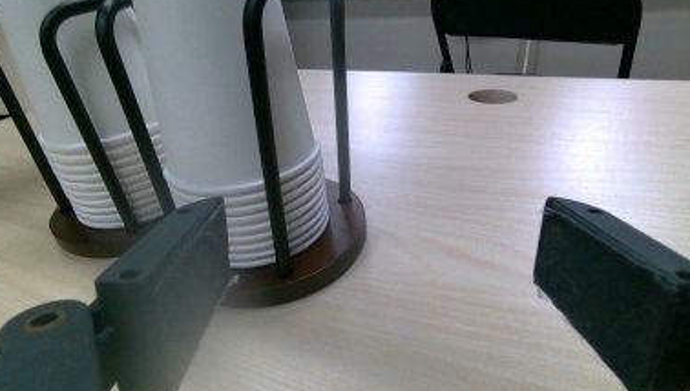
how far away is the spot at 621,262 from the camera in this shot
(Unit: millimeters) around 68 mm
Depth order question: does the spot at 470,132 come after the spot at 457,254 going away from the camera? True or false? true
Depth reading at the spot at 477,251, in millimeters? around 204 mm
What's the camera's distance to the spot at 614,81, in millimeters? around 422 mm
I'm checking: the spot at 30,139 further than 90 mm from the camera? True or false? true
